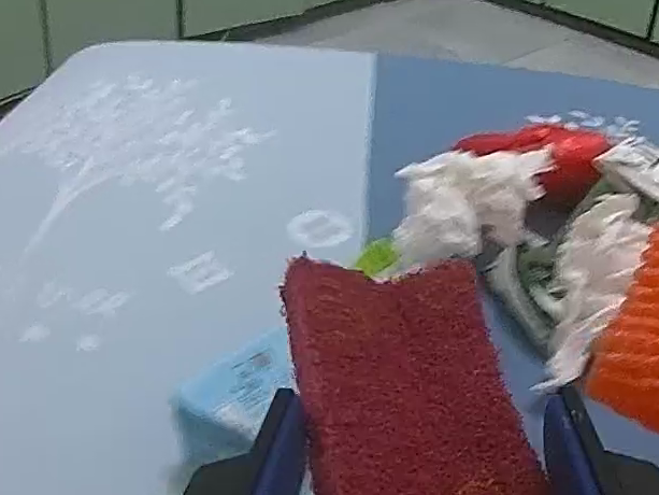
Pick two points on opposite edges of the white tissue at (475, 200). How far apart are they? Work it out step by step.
Real span ≈ 6.5 cm
Edges: (404, 214), (542, 189)
Span in pixels = √((542 - 404)² + (214 - 189)²) = 140 px
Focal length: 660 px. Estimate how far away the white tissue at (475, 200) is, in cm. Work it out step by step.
Distance = focal length × real span / span in pixels = 660 × 6.5 / 140 = 30.6 cm
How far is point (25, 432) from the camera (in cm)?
20.6
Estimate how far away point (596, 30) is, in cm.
241.4
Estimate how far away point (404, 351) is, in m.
0.135
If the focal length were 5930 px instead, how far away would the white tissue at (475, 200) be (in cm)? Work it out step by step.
Distance = focal length × real span / span in pixels = 5930 × 6.5 / 140 = 275.3 cm
